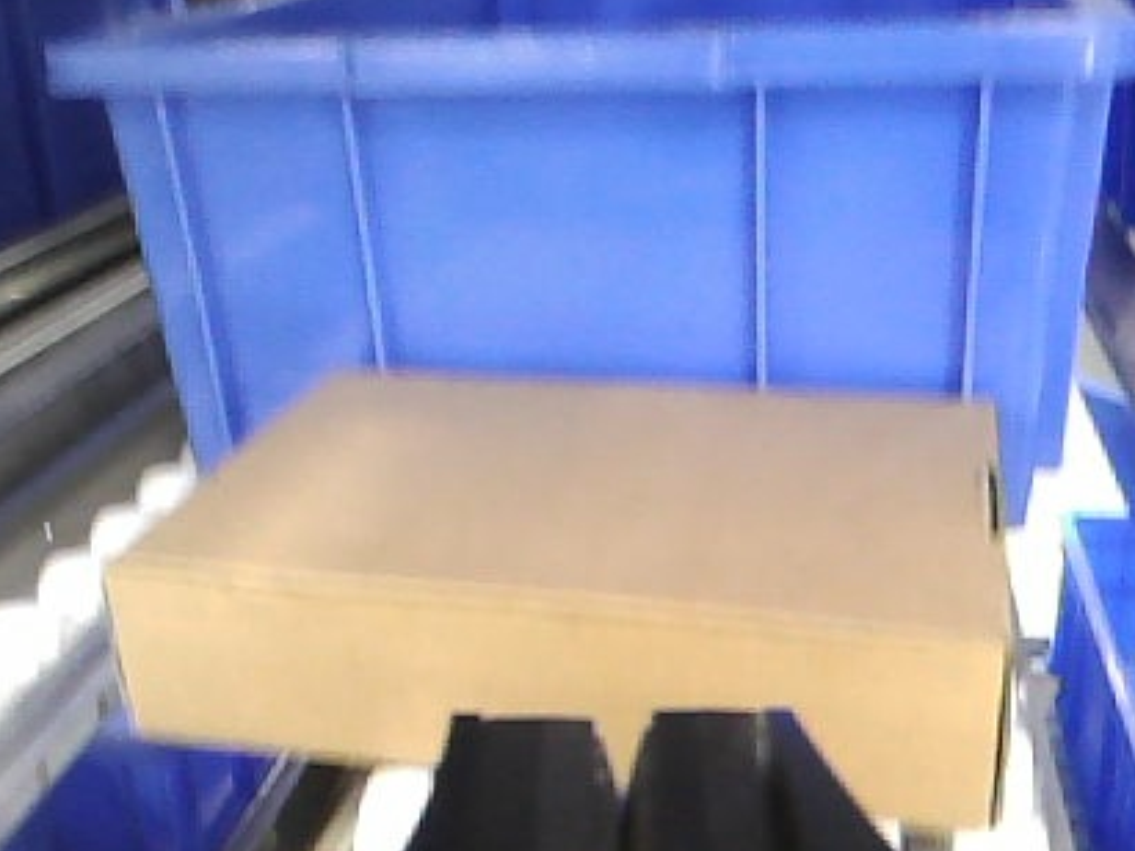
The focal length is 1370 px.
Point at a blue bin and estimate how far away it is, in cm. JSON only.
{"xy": [608, 147], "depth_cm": 44.5}
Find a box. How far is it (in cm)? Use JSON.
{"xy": [570, 576], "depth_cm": 34.2}
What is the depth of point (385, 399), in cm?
46.8
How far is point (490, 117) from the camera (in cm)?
44.9
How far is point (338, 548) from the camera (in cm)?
36.4
